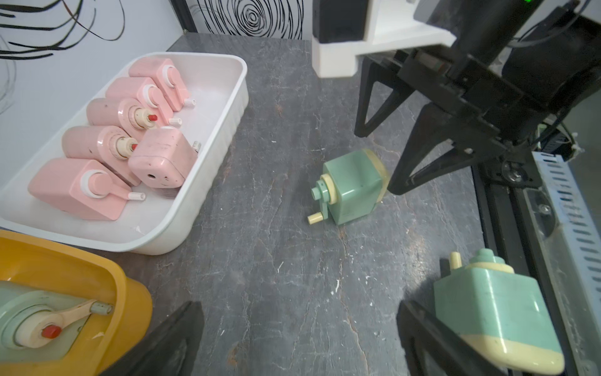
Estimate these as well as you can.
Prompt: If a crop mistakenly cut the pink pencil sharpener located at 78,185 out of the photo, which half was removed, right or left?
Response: left

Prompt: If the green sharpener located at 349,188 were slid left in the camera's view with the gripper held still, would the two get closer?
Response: yes

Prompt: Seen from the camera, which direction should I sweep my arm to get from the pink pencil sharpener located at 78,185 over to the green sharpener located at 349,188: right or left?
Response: right

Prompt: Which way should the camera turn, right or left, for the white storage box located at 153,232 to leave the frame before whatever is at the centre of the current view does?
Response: right

